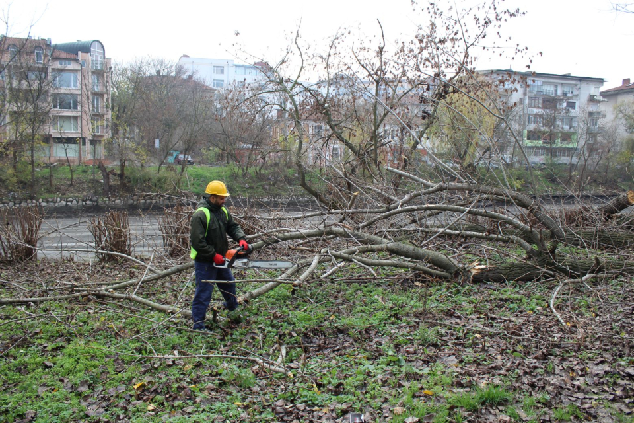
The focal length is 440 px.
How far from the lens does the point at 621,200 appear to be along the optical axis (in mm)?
8312

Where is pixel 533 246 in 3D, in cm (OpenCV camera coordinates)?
(414, 66, 836)

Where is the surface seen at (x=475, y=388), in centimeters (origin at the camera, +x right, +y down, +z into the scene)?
(122, 137, 338)

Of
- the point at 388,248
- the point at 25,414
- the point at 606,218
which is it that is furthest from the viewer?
the point at 606,218

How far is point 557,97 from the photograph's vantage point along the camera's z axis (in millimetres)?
46094

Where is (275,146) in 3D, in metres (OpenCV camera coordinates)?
(-1.26, -1.96, 13.19)

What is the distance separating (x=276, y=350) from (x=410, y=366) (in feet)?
4.33

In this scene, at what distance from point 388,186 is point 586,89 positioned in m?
54.6

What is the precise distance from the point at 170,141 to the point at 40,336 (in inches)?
910

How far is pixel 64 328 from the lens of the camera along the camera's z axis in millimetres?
5125

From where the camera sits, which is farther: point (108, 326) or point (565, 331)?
point (108, 326)

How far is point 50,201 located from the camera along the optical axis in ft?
72.7

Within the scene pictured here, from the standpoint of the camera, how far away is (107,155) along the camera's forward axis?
25828mm

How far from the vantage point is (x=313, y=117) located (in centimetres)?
1334

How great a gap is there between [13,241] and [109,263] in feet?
5.73

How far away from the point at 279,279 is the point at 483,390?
2430 mm

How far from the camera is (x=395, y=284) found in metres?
6.37

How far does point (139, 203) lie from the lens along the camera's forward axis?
22578mm

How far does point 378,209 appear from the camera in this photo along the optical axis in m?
7.17

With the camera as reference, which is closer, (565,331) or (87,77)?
(565,331)

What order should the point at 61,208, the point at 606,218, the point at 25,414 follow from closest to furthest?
the point at 25,414 < the point at 606,218 < the point at 61,208

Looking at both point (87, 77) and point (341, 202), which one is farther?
point (87, 77)

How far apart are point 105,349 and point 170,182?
18.4 metres
